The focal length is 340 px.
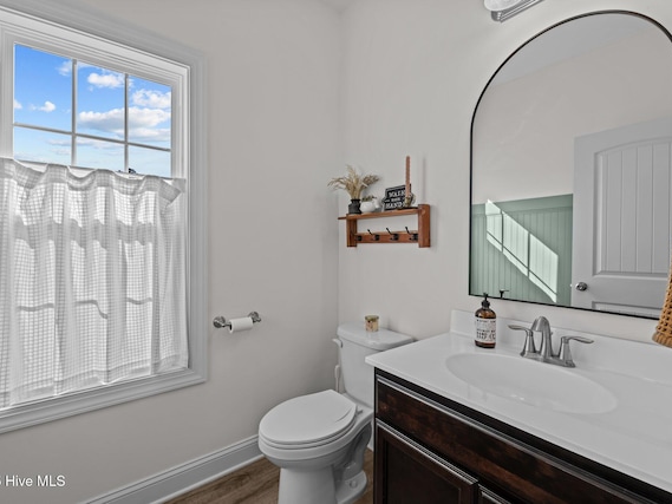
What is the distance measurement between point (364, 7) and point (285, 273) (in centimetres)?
170

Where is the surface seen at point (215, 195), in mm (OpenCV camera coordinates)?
(-632, -297, 1778)

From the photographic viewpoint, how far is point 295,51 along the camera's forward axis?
2.07 metres

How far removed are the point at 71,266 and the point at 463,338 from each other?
168cm

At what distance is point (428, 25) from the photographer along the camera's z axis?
1715 millimetres

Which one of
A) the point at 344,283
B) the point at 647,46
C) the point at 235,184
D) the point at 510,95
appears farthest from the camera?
the point at 344,283

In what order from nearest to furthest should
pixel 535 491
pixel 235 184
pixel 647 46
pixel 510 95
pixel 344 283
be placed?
pixel 535 491 < pixel 647 46 < pixel 510 95 < pixel 235 184 < pixel 344 283

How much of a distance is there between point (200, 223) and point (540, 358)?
1.58 meters

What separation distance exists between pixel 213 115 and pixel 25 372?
1.38 m

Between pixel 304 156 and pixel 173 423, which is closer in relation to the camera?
pixel 173 423

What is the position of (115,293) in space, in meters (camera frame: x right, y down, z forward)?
(-0.97, 0.18, 1.49)

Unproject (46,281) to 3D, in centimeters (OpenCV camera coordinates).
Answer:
(-115, 12, 135)

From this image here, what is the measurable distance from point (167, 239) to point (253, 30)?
1.26 meters

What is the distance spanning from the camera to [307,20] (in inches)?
83.0

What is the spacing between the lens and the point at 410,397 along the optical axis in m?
1.10

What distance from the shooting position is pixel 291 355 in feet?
6.85

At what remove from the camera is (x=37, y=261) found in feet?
4.35

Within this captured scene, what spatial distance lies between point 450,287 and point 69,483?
6.03 feet

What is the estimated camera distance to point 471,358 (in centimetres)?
127

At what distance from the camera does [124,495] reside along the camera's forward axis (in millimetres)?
1511

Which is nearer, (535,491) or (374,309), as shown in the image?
(535,491)

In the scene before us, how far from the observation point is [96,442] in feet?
4.79

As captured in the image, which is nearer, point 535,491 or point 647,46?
point 535,491
